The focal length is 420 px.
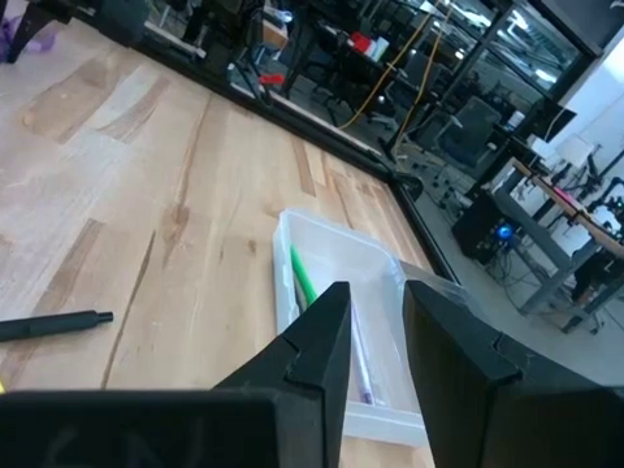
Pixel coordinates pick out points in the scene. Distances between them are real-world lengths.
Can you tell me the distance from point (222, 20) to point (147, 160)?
12.47 inches

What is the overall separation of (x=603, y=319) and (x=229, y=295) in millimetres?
4586

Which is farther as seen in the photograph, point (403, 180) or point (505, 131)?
point (505, 131)

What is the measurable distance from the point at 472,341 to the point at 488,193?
3.572 metres

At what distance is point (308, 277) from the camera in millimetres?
360

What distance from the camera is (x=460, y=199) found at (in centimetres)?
386.3

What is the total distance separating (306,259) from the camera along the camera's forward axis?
0.408 m

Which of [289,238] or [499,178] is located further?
[499,178]

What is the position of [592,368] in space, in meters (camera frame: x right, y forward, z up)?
(1.961, 2.802, -0.943)

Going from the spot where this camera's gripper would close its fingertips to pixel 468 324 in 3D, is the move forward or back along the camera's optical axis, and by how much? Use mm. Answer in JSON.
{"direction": "back", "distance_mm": 29}

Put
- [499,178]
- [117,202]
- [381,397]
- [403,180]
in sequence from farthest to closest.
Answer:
[499,178] → [403,180] → [117,202] → [381,397]

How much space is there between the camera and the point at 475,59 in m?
3.697

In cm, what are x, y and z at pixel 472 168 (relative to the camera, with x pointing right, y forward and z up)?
(148.8, 382.1, 60.7)

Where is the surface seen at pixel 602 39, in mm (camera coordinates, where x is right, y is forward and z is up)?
(2878, 3947, 1927)

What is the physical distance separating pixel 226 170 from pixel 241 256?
14.8cm

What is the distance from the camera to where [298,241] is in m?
0.415

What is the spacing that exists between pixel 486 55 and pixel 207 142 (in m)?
4.163

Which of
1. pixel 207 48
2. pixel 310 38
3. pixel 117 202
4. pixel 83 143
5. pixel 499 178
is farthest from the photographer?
pixel 310 38

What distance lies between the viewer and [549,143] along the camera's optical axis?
3.369m

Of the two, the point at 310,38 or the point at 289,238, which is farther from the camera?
the point at 310,38

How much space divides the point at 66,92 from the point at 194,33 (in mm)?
297

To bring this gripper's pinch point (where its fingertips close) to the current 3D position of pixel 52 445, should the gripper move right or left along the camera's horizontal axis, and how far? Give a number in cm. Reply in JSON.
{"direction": "left", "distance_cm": 4.1}

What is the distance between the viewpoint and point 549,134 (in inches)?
131.67

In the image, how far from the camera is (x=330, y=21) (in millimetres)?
3651

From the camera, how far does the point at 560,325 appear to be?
10.327 ft

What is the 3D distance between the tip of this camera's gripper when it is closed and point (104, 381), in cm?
18.0

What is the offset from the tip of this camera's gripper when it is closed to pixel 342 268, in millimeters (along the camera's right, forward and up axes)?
(13, 324, -16)
